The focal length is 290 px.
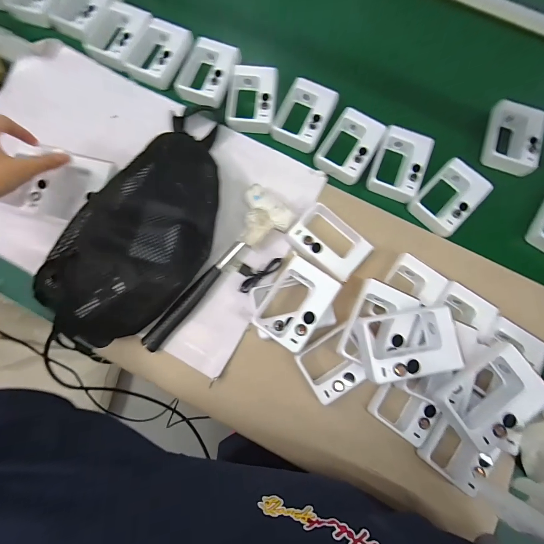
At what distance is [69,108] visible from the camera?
1.441 ft

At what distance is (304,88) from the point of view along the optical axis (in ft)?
1.41

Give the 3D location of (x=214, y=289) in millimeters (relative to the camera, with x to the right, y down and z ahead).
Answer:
(-74, 23, 379)

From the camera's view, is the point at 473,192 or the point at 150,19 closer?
the point at 473,192

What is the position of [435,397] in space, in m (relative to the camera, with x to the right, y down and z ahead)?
(0.170, 0.131, 0.304)

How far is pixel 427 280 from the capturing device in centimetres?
36.8

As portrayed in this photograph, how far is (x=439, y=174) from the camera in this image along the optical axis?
1.372 ft

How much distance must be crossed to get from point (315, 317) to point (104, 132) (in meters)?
0.42

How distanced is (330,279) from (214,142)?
0.26m

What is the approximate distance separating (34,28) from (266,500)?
747 millimetres

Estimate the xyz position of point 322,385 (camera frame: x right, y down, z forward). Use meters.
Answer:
(0.058, 0.131, 0.336)

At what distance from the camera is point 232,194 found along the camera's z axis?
1.328ft

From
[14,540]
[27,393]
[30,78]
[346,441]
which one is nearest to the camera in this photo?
[14,540]

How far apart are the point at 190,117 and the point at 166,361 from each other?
1.103 feet

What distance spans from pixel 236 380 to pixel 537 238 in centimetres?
44.1

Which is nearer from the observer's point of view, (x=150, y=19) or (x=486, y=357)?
(x=486, y=357)

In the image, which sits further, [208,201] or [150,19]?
[150,19]

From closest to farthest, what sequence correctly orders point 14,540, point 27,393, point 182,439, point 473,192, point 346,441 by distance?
1. point 14,540
2. point 27,393
3. point 346,441
4. point 473,192
5. point 182,439

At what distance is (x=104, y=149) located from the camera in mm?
443

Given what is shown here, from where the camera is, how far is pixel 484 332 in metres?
0.36

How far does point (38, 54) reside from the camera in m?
0.43

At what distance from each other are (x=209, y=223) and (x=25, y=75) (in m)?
0.37

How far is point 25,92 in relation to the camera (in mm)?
437
